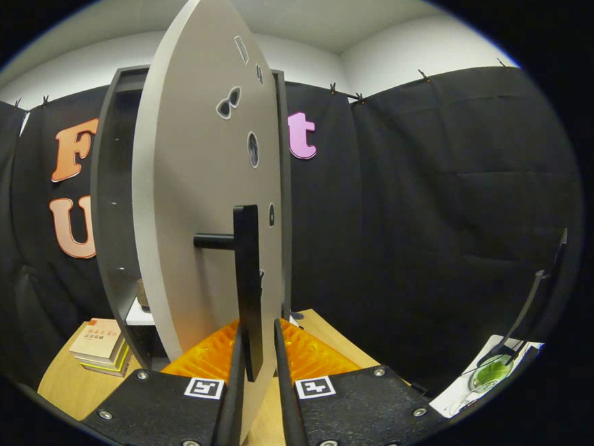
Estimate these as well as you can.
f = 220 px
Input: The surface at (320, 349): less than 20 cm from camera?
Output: Yes
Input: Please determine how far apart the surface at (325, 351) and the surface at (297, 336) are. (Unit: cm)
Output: 2.4 cm
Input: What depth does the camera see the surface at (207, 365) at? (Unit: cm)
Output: 7.6 cm
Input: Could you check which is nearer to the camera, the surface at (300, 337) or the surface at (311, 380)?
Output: The surface at (311, 380)
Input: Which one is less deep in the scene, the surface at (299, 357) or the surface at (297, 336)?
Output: The surface at (299, 357)
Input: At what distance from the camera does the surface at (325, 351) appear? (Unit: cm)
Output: 9.6 cm
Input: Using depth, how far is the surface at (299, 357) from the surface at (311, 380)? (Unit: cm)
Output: 2.8 cm
